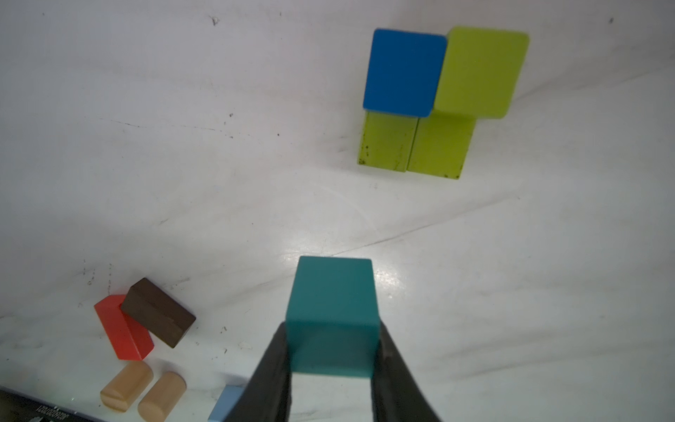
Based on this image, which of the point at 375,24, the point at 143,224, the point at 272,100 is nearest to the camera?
the point at 375,24

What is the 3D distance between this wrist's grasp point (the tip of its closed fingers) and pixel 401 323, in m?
0.116

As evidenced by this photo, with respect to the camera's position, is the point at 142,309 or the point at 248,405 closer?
the point at 248,405

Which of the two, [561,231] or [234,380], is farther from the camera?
[234,380]

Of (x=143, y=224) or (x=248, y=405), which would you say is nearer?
(x=248, y=405)

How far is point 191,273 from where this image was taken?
0.208 meters

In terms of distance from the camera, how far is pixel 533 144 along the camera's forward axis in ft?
0.455

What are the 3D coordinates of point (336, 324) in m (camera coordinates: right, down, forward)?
(0.002, 0.036, 0.074)

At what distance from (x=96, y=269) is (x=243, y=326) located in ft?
0.501

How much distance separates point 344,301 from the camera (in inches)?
3.16

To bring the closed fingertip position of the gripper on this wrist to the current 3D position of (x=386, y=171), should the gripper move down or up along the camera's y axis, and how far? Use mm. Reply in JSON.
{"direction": "up", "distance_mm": 69}

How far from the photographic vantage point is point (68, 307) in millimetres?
248

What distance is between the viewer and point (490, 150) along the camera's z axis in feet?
0.469

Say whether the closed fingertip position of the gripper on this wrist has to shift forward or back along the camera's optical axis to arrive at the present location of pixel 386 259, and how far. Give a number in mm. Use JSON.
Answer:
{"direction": "forward", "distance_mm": 80}

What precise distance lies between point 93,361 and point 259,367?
34.1cm

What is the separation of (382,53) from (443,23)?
0.201 feet

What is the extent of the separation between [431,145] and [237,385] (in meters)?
0.276

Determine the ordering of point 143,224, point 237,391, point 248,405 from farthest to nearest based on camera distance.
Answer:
point 237,391 > point 143,224 > point 248,405

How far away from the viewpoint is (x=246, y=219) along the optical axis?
0.183 m

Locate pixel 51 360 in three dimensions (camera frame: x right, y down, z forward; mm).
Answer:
(-332, 179, 280)

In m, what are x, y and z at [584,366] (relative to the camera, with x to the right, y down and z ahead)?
(0.186, 0.114, 0.172)

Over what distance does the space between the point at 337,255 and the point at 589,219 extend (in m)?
0.161

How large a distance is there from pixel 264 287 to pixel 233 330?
0.195 feet

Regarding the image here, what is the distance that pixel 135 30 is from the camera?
0.157 metres

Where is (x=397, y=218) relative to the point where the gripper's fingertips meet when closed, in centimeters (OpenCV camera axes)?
(4.8, -3.9, 7.0)

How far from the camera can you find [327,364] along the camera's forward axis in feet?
0.262

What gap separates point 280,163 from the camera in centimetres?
16.7
